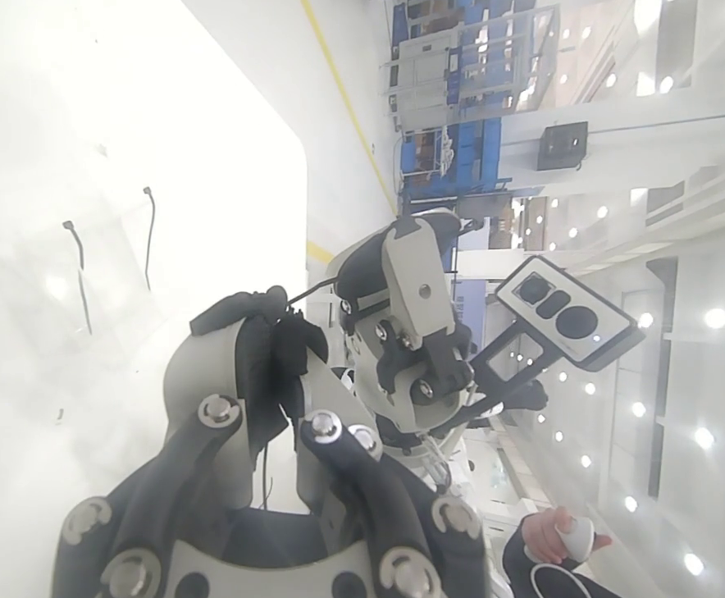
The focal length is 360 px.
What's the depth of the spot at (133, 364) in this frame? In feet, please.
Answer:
1.0
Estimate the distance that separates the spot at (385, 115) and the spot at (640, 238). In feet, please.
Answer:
11.0
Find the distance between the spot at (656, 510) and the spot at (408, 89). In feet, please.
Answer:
19.4
